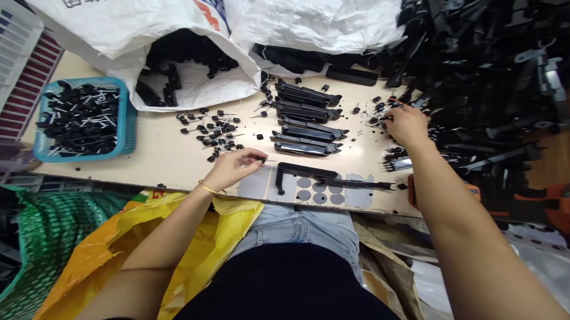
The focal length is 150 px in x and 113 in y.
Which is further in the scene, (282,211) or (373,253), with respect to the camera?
(373,253)

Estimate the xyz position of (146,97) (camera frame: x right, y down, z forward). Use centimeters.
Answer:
(-33.3, -19.6, 34.9)

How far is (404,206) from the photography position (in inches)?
14.40

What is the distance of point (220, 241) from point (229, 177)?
230mm

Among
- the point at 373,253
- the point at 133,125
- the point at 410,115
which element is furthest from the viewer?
the point at 373,253

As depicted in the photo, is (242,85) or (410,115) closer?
(410,115)

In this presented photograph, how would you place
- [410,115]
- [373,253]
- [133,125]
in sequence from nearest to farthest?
[410,115], [133,125], [373,253]

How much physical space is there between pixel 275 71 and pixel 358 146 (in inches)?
13.04

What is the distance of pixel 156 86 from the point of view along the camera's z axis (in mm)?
380

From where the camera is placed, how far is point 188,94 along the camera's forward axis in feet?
1.231

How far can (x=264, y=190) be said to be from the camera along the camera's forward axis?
36.3 cm

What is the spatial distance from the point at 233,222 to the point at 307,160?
0.267 m

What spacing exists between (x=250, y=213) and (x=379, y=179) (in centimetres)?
33.4

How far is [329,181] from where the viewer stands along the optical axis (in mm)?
343

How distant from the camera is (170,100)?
35.9cm

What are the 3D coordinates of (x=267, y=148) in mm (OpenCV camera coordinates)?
(-45, -38, 375)

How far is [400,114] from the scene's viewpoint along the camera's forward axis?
315 mm

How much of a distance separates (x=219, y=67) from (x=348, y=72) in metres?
0.333

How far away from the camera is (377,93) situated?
15.69 inches

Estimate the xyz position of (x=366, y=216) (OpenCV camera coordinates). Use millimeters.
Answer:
(457, 419, 866)

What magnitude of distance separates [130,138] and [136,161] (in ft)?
0.247

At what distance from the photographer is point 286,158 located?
0.370m
